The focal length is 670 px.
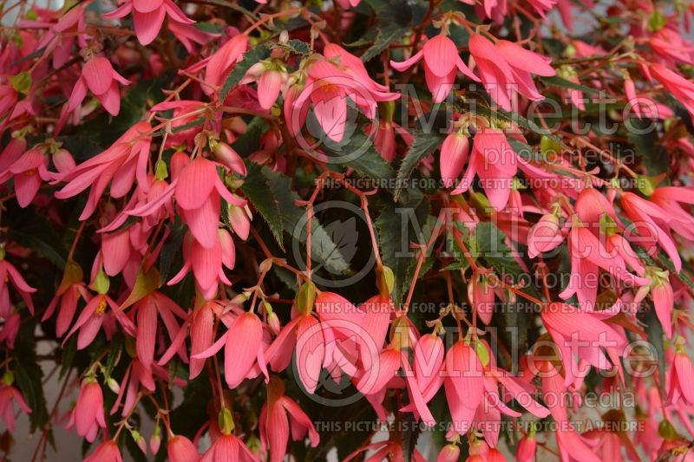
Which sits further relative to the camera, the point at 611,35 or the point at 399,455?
the point at 611,35

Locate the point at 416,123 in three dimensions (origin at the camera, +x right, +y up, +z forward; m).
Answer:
(0.04, 0.07, 0.42)

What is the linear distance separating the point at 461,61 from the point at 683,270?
0.90 feet

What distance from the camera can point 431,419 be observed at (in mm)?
328

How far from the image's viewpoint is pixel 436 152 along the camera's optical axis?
1.62 feet

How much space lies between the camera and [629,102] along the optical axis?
19.3 inches

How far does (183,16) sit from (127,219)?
0.13m

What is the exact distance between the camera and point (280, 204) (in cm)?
41

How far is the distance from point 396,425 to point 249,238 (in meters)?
0.16

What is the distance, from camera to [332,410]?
17.8 inches

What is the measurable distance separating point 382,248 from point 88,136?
26cm

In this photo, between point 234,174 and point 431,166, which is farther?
point 431,166

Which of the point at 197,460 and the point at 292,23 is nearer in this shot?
the point at 197,460

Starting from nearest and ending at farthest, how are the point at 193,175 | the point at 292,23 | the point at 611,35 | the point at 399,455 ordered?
the point at 193,175 < the point at 399,455 < the point at 292,23 < the point at 611,35

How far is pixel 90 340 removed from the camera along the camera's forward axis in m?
0.43

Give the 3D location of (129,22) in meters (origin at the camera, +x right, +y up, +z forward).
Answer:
(-0.17, 0.16, 0.53)

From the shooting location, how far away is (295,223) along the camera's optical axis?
1.32ft

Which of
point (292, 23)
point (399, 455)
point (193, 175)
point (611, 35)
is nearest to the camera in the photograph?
point (193, 175)

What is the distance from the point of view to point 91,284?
1.41ft

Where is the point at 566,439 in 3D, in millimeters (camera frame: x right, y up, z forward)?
(130, -124, 398)

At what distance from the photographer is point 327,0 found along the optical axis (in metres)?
0.70

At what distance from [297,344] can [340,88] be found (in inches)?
5.3

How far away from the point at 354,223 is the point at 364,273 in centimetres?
3
